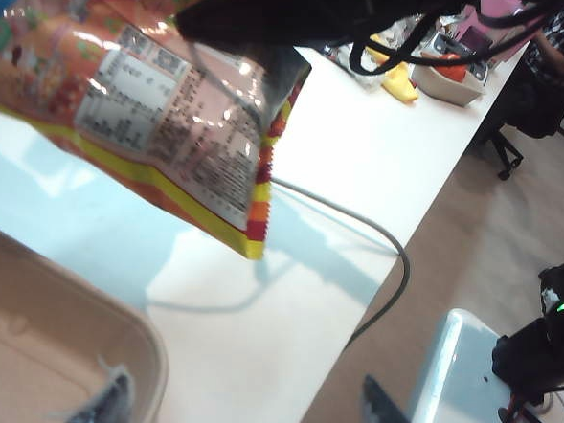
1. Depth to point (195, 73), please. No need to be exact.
18 centimetres
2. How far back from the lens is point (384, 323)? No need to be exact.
151 centimetres
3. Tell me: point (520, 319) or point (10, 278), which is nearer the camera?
point (10, 278)
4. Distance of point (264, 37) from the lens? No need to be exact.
22 centimetres
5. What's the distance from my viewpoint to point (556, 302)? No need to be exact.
38 centimetres
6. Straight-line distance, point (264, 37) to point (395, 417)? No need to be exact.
19 centimetres
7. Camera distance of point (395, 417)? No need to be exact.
8 centimetres
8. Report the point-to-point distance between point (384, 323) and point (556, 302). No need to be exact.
117 centimetres
